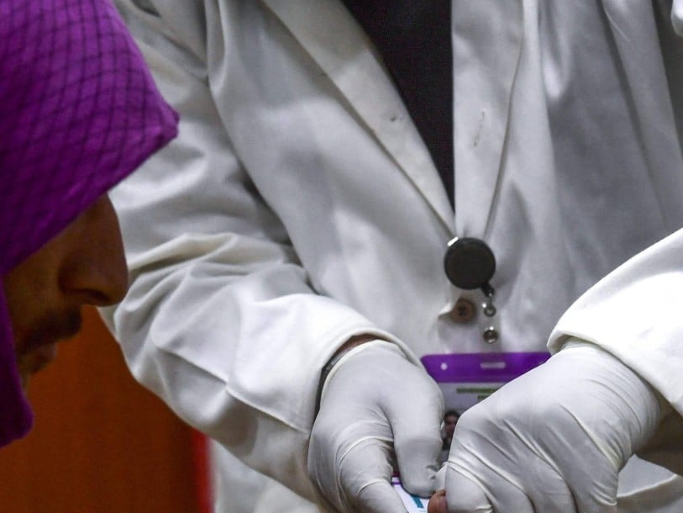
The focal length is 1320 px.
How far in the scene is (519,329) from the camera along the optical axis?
1.18 m

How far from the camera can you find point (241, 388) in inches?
46.1

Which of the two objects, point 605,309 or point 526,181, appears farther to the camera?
point 526,181

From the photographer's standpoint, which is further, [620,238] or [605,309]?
[620,238]

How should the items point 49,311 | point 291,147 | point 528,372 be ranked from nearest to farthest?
point 49,311 < point 528,372 < point 291,147

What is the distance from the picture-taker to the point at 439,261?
1.20 m

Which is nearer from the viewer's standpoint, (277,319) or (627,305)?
(627,305)

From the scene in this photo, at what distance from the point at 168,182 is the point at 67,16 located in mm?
488

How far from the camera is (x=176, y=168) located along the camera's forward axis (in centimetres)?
130

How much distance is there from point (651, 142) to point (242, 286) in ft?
1.30

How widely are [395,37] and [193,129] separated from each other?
23 centimetres

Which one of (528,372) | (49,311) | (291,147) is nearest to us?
(49,311)

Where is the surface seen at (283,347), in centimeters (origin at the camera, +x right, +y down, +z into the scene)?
(-5, 8, 116)

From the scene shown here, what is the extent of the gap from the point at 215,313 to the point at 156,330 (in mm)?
66

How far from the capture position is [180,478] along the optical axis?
9.34 feet

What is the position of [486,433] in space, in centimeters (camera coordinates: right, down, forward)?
(11, 13, 95)

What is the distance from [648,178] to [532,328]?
0.57ft

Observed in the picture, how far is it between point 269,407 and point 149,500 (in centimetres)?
179

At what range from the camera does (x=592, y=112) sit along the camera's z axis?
1.19 metres

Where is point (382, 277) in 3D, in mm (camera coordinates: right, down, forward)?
(38, 20, 1225)

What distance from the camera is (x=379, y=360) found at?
112cm

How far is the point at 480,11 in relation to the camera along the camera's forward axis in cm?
118

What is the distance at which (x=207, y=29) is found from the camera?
50.1 inches
